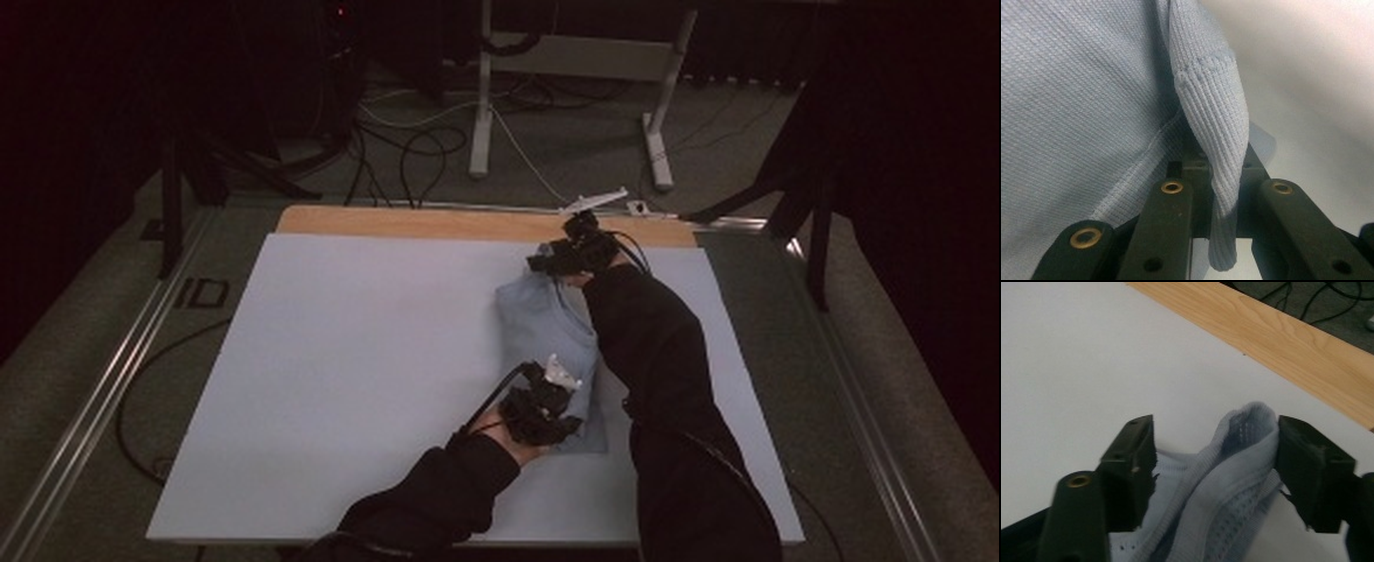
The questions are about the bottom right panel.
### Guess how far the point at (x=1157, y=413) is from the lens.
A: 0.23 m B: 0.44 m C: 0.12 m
A

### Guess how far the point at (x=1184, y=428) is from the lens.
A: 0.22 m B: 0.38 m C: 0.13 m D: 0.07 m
A

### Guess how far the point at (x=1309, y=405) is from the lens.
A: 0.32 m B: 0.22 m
B

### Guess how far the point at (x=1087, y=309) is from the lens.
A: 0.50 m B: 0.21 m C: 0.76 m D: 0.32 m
D

